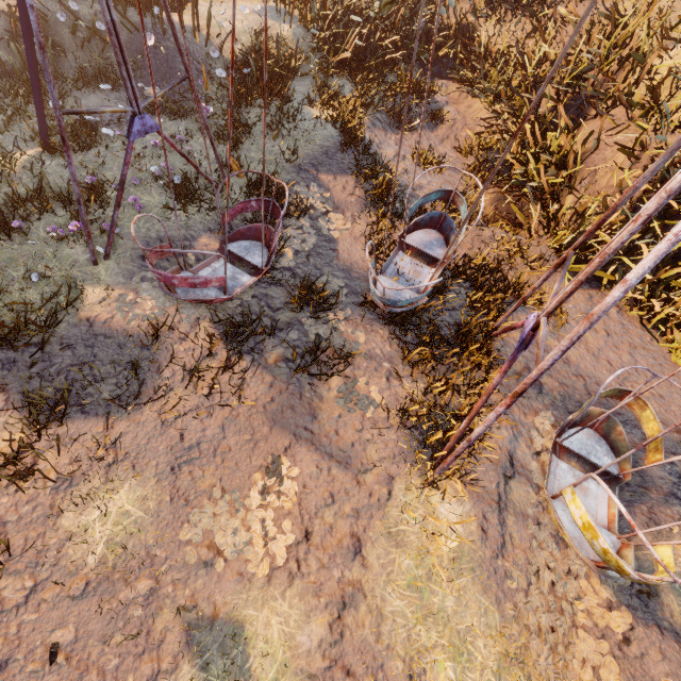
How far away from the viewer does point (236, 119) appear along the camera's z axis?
8.20 meters

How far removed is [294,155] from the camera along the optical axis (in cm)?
803

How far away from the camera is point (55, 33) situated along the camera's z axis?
8.73 m

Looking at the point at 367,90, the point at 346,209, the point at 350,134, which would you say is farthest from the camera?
the point at 367,90

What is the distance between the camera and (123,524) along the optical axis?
3.61m

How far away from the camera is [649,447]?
4.39 m

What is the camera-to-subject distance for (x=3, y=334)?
14.1ft

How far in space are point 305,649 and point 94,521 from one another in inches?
98.4

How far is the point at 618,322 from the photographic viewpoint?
656 cm

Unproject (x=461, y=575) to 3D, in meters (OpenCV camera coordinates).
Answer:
(1.31, 2.54, 3.68)

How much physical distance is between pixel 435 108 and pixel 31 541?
43.4 feet

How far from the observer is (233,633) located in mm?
3326

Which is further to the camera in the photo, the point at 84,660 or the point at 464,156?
the point at 464,156

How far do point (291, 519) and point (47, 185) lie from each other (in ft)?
23.0

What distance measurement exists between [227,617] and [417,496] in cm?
239

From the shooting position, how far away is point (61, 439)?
3.96m

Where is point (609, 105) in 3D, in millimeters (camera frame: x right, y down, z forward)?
(6248, -5456, 7918)

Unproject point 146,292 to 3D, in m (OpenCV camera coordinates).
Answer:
(-3.07, -0.76, 5.38)

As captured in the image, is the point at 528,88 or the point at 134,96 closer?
the point at 134,96

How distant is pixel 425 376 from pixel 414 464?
1.43m

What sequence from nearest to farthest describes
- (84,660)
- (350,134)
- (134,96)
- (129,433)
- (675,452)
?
1. (84,660)
2. (129,433)
3. (134,96)
4. (675,452)
5. (350,134)

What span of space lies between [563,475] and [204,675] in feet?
15.4

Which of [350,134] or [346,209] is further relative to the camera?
[350,134]
